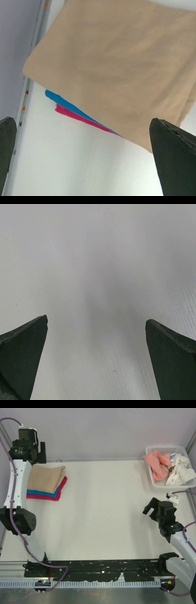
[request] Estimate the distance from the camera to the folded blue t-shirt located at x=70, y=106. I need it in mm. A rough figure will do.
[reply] Around 403mm
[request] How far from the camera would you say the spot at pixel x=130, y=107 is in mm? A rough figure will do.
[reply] Around 364mm
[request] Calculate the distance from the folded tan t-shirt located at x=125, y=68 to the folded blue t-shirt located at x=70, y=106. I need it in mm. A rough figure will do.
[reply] Around 118mm
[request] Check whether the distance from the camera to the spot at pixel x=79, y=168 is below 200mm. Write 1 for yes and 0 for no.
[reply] 0
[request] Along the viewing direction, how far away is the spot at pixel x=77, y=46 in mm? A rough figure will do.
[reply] Around 392mm
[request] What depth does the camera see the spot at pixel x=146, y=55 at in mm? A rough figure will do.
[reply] Around 368mm
